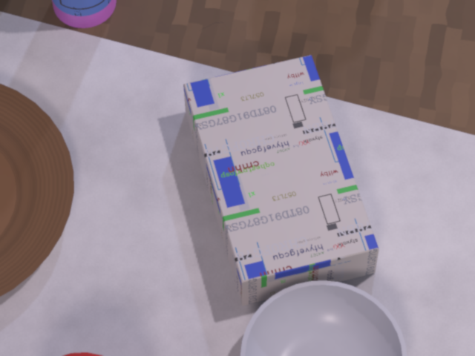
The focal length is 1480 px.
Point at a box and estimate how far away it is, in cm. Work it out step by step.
Position in the image: (279, 179)
Edges: (210, 198), (346, 158)
Size in pixels = √((346 − 210)² + (198 − 158)²) = 142 px
True size ≈ 9.6 cm
Depth = focal length × true size / size in pixels = 1480 × 9.6 / 142 = 100.1 cm
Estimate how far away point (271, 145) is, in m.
0.999
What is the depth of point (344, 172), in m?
0.989
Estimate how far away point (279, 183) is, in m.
0.985
